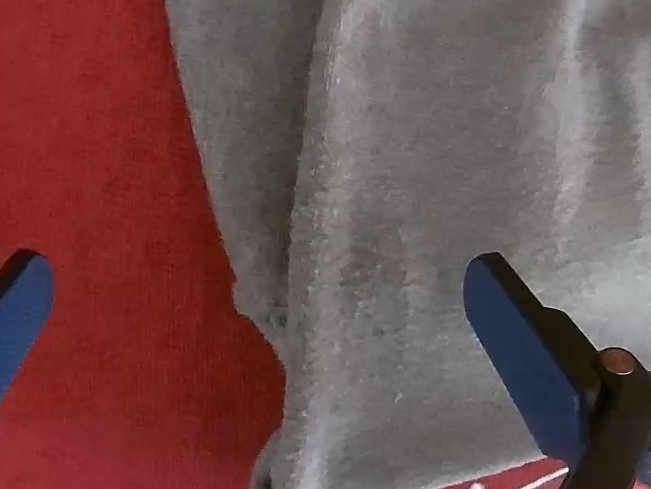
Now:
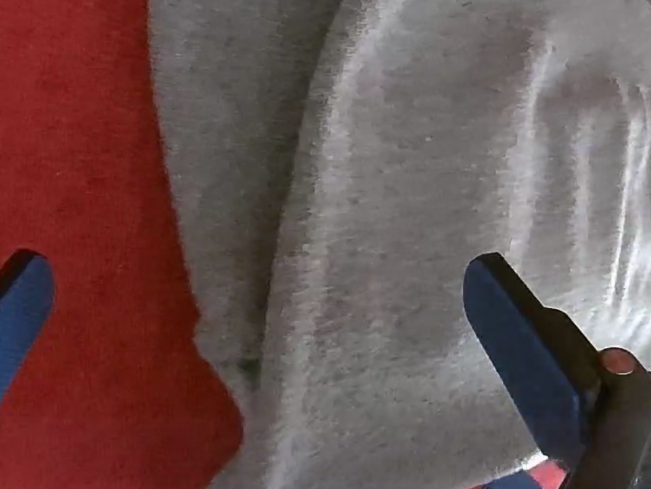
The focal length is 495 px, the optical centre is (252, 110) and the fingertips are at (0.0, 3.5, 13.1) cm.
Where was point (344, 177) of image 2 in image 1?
[359, 125]
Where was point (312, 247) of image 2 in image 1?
[328, 196]
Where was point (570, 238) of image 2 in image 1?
[638, 178]
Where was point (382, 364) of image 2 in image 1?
[428, 319]
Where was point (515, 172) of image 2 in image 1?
[561, 108]
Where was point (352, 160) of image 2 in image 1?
[367, 108]
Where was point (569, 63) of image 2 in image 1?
out of view
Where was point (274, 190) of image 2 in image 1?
[295, 144]
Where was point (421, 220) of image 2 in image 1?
[456, 163]
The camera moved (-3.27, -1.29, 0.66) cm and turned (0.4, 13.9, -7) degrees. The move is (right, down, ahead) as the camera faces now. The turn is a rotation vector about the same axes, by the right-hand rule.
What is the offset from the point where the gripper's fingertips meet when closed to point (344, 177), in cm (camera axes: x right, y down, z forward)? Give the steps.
Same point in image 1: (359, 125)
Lens distortion: small
Corrected for the turn = (359, 125) rotated by (-0.4, -13.9, 7) degrees = (235, 134)
Disparity in x = 235 − 344 = -109 px
Pixels from centre = 235 − 252 = -17 px
Depth = (focal length × move right − pixels from centre × move ahead) ÷ disparity = (495 × (-3.27) − (-17) × 0.66) ÷ (-109) = (-1618.65 − (-11.22)) ÷ (-109) = -1607.43 ÷ (-109) = 14.7 cm
Right of the camera = (x − centre x) × depth ÷ focal length = (344 − 252) × 14.7 ÷ 495 = 2.7 cm
Down from the camera = (y − centre y) × depth ÷ focal length = (177 − 110) × 14.7 ÷ 495 = 2.0 cm
From the fingertips = (right, down, depth) − fingertips = (2.7, 2.0, 14.7) − (0.0, 3.5, 13.1) = (2.7, -1.5, 1.6) cm
Would the fingertips close on that exact spot? no
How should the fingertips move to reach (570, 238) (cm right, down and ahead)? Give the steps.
Same point in image 1: (638, 178)
Lens distortion: too large to triangulate
Depth ≈ 20.0 cm
Right of the camera ≈ 15.6 cm
Down from the camera ≈ 6.3 cm
From the fingertips = (right, down, depth) − fingertips = (15.6, 6.3, 20.0) − (0.0, 3.5, 13.1) = (15.6, 2.8, 6.9) cm
Would the fingertips close on that exact spot? no
